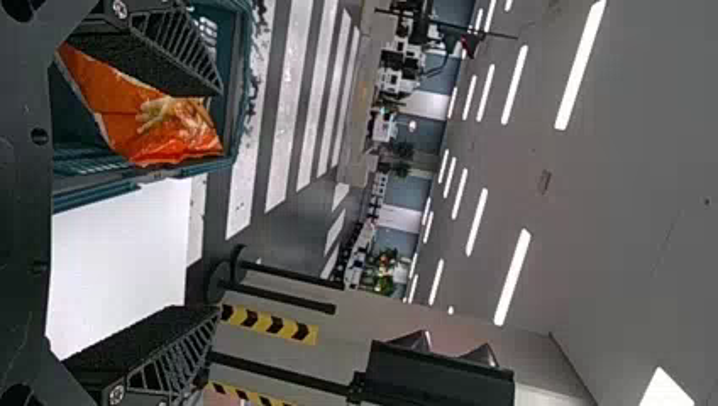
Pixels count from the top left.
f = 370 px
Which is nearest the camera out of the crate located at (134,181) and point (659,71)? -> The crate located at (134,181).
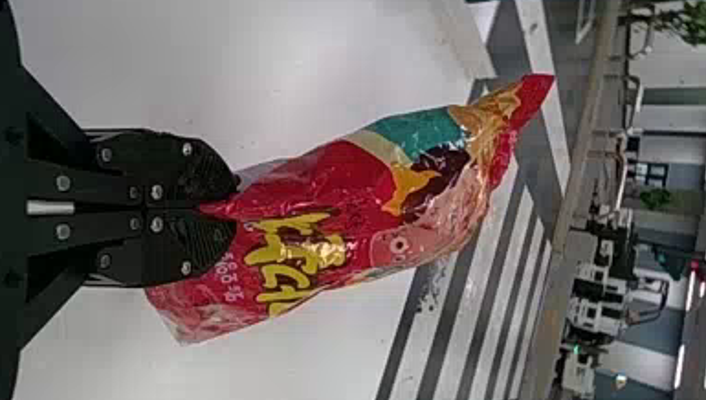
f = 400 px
Which is nearest the camera out of point (134,384) and point (694,232)? -> Point (134,384).
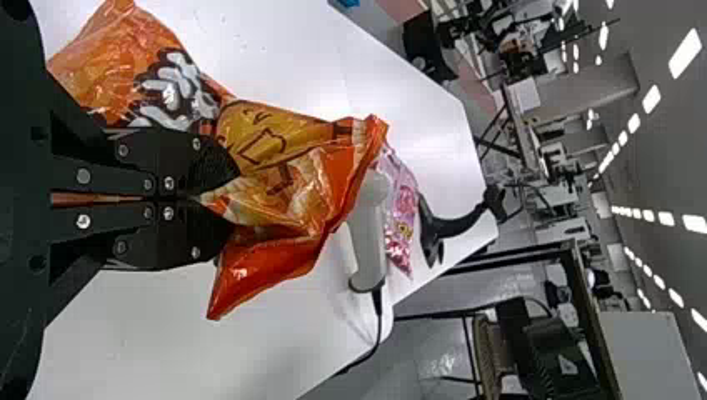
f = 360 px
Which is nearest the camera out of point (594,182) and point (270,92)? -> Point (270,92).
